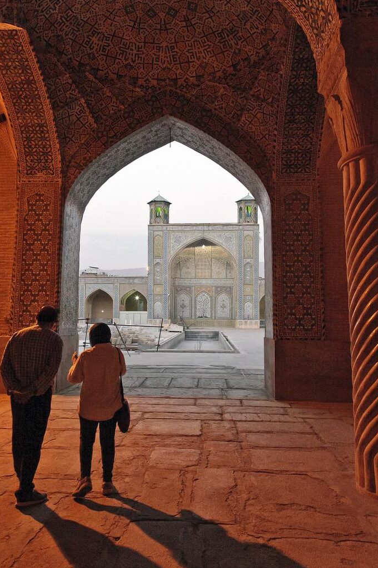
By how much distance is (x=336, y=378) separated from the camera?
5.59 m

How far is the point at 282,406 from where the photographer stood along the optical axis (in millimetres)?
5215

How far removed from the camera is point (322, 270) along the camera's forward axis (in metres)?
5.74

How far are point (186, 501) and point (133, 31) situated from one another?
5679 mm

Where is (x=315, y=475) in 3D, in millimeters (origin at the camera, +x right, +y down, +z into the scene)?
(852, 1290, 3057)

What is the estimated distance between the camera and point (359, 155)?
9.28 ft

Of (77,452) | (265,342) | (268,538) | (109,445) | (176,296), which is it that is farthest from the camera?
(176,296)

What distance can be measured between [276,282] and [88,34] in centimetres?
415

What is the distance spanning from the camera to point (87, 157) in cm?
615

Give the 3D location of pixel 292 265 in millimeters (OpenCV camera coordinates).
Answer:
(1363, -250, 5796)

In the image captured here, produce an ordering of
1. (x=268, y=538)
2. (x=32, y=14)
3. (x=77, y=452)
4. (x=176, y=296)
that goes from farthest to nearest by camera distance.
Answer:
1. (x=176, y=296)
2. (x=32, y=14)
3. (x=77, y=452)
4. (x=268, y=538)

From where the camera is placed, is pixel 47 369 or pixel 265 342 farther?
pixel 265 342

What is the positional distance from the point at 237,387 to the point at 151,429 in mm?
2430

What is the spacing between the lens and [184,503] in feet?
8.52

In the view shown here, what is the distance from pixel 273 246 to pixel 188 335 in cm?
1892

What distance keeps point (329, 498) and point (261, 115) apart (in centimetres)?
484

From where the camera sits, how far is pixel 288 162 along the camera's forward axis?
233 inches

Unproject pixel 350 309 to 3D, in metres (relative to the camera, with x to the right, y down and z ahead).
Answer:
(1.06, 0.16, 2.92)

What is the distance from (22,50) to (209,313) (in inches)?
1034

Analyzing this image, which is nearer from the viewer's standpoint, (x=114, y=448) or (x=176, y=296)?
(x=114, y=448)

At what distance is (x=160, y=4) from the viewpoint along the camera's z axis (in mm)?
5495

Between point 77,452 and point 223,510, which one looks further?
point 77,452

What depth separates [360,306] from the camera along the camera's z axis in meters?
2.78
